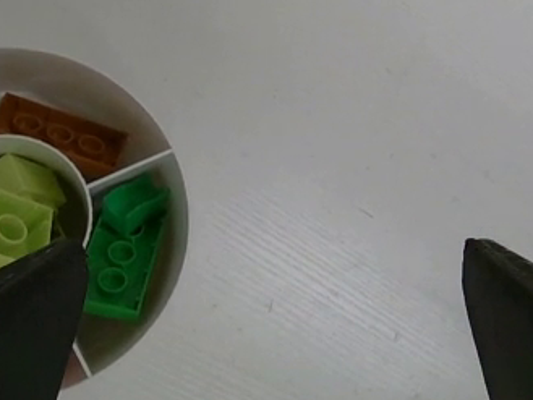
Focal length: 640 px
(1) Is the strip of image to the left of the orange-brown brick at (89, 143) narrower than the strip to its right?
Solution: Yes
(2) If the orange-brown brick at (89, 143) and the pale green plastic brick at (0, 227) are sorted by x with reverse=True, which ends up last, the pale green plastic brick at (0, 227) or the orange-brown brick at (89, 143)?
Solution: The pale green plastic brick
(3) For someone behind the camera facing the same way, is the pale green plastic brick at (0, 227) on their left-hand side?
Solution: Yes
